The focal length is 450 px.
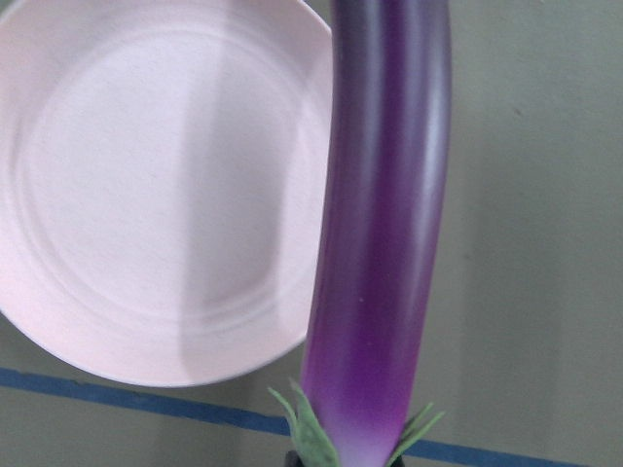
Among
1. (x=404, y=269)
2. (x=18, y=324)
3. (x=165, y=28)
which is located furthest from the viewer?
(x=165, y=28)

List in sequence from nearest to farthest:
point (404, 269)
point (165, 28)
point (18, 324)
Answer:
point (404, 269) → point (18, 324) → point (165, 28)

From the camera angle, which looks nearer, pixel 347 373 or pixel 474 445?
pixel 347 373

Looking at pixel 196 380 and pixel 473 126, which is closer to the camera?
pixel 196 380

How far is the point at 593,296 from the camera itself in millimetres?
265

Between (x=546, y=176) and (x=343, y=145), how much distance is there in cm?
19.5

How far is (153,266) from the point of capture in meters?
0.25

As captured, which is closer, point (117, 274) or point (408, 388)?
point (408, 388)

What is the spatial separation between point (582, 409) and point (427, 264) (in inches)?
8.24

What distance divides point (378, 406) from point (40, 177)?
0.23 metres

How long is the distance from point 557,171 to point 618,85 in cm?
6.6

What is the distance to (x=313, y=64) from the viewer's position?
251 millimetres

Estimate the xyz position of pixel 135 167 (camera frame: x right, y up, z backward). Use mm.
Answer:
(-99, 38, -255)

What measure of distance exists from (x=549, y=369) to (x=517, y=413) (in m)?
0.03

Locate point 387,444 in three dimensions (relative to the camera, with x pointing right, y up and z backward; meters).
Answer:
(0.021, -0.058, -0.125)

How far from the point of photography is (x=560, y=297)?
0.868 feet

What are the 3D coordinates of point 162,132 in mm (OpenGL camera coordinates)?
(-84, 58, -255)

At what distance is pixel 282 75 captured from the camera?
257 millimetres

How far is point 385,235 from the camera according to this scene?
0.12 m

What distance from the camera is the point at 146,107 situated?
0.837 feet

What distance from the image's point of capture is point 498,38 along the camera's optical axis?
0.27m

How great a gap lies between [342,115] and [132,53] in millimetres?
185

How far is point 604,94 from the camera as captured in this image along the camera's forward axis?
0.885ft
